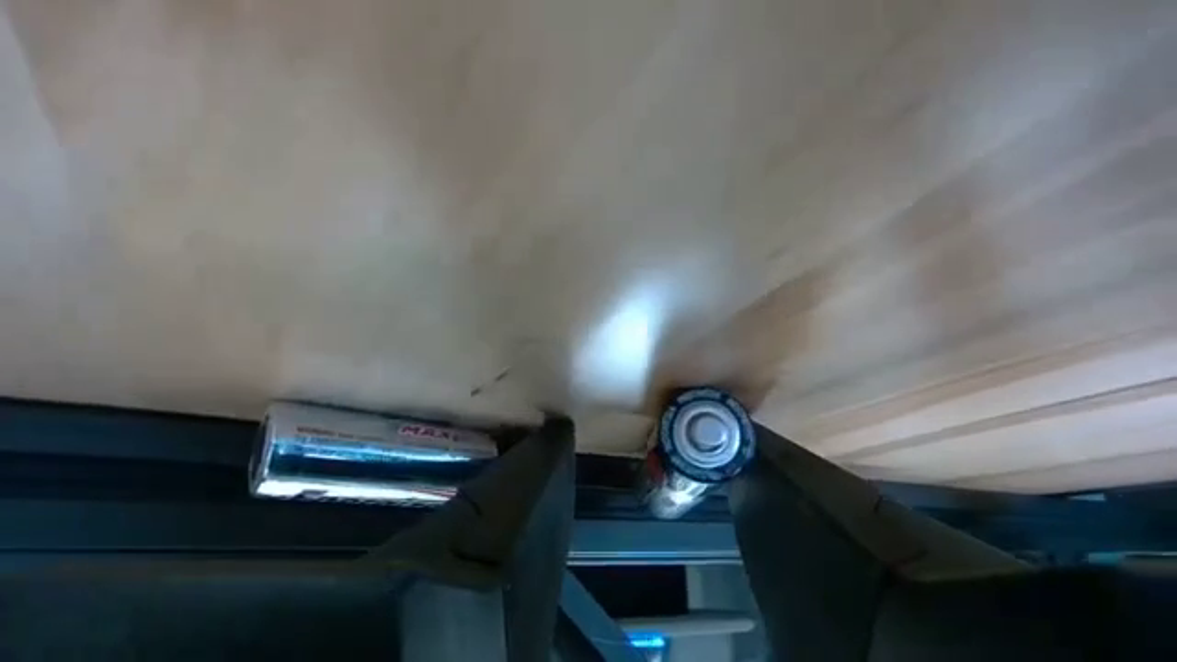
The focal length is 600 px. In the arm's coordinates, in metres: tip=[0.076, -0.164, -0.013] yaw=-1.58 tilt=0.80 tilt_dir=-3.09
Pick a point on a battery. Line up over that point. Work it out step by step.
Battery: pixel (701, 442)
Going straight down, the gripper lands at: (647, 422)
Offset right in the image ≈ 0.006 m
Offset up in the image ≈ 0.021 m (measured in the arm's xy plane; from this camera angle, the point appears below the landing spot)
Image right, in the arm's axes = (cos(yaw), sin(yaw)) = (cos(-1.58), sin(-1.58)) = (-0.009, -1.000)
Image up, in the arm's axes = (-sin(yaw), cos(yaw)) = (1.000, -0.009)
Move = offset right · image right + offset up · image up = 0.006 · (-0.009, -1.000) + 0.021 · (1.000, -0.009) = (0.021, -0.006) m
New position = tip + move = (0.076, -0.164) + (0.021, -0.006) = (0.097, -0.170) m
Length of the move = √(0.021² + (-0.006)²) = 0.022 m
Lined up to begin with (within 0.02 m)? 0.022 ≥ 0.02, so no
